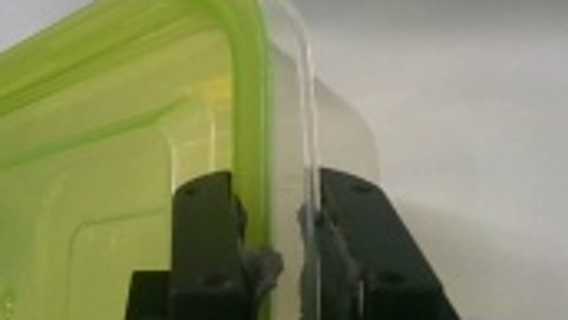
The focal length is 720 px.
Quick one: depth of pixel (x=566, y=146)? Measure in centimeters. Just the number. 16.1
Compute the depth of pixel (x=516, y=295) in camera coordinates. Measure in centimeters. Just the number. 15.8
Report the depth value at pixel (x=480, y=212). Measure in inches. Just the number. 6.7
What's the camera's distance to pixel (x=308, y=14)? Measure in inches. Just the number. 9.4
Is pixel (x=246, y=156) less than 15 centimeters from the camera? Yes
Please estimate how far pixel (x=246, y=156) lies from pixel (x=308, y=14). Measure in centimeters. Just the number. 13.5
